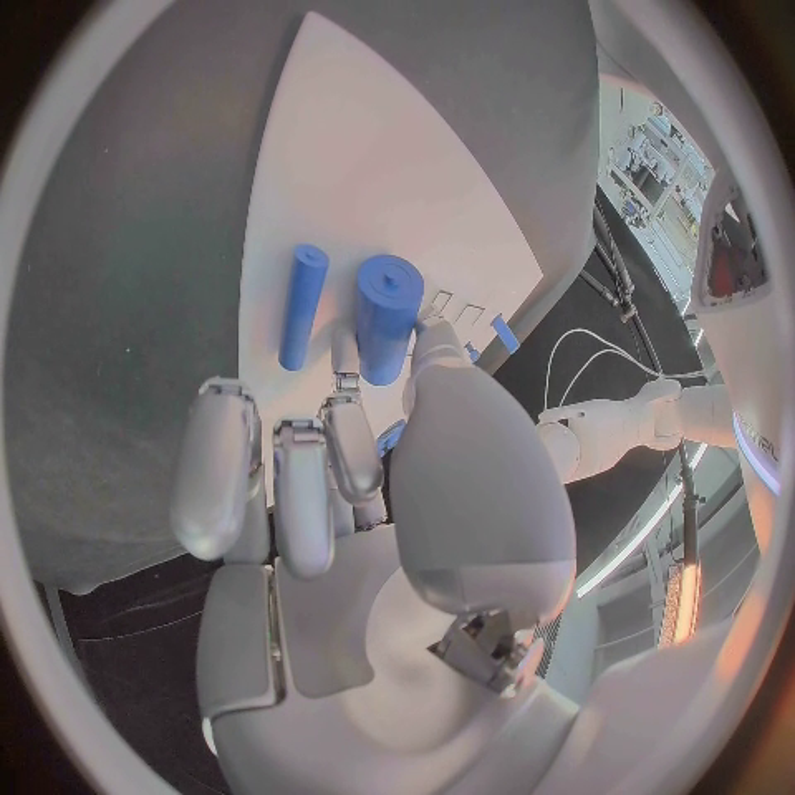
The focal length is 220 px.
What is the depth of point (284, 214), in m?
0.064
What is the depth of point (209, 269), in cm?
6.3
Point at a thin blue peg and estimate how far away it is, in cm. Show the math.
Position in the image: (303, 305)
Endpoints: (291, 370), (314, 245)
Apparent span = √((314 - 291)² + (370 - 245)²) = 127 px
Actual span ≈ 5.0 cm
Distance from the camera = focal length × actual span / apparent span = 220 × 5.0 / 127 = 8.7 cm
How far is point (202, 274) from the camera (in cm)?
6.2
